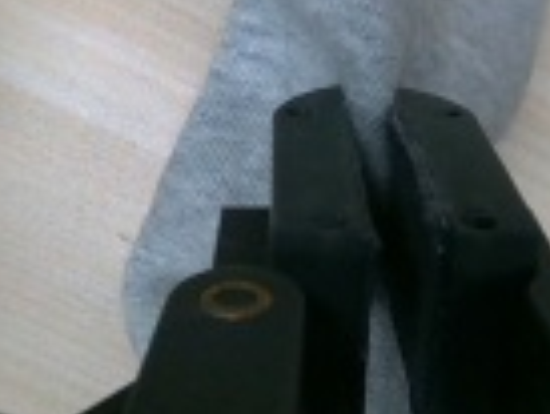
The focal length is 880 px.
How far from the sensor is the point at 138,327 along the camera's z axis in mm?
172

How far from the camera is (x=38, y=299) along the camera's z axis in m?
0.18

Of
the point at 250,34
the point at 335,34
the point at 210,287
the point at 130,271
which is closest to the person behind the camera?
the point at 210,287

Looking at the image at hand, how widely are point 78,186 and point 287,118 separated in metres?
0.08

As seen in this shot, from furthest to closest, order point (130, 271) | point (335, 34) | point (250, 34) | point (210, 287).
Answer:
1. point (130, 271)
2. point (250, 34)
3. point (335, 34)
4. point (210, 287)

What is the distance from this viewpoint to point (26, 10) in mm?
163

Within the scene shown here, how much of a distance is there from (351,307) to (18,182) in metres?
0.11

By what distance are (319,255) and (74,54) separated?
0.10m

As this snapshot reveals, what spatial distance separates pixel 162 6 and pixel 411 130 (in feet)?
0.25

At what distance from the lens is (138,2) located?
0.526 ft

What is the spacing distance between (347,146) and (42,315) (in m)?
0.10

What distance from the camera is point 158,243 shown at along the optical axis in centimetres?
16.4

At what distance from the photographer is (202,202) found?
0.507ft

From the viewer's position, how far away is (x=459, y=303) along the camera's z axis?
0.08m

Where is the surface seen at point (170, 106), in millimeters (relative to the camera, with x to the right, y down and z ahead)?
(-20, -19, 165)

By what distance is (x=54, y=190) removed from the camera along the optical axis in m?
0.17

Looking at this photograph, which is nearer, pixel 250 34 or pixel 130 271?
pixel 250 34

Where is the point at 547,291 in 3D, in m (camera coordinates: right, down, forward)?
(0.023, 0.007, 0.075)

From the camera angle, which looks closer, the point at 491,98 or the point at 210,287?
the point at 210,287

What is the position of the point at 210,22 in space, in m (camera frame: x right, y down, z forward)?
(-0.012, -0.034, 0.160)

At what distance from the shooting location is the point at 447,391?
0.08 meters

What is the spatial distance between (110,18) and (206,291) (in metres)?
0.10

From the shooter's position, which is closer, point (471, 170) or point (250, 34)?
point (471, 170)
